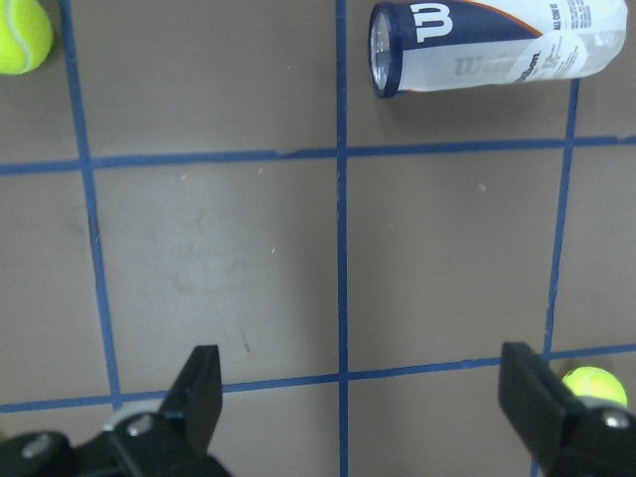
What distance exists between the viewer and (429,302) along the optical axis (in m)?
0.501

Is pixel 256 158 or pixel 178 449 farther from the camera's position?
pixel 256 158

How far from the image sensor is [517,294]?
512mm

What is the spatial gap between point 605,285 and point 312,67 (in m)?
0.403

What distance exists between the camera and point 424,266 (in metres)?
0.490

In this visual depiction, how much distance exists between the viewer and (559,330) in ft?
1.740

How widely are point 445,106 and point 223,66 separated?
214 mm

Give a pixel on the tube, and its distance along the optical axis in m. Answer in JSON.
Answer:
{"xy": [496, 45], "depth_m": 0.373}

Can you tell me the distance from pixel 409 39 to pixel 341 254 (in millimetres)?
212

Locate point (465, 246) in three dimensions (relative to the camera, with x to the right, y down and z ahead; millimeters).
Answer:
(147, 11, 491)

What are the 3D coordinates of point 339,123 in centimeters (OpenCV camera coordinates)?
(1.3, -10.8, 44.4)

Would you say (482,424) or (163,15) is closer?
(163,15)

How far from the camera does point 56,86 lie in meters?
0.405

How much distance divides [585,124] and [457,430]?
0.368 meters

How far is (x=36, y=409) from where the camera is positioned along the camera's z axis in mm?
470

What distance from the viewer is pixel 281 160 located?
445 mm

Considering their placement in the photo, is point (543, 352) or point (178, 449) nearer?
point (178, 449)

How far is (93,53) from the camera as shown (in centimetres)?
40.2
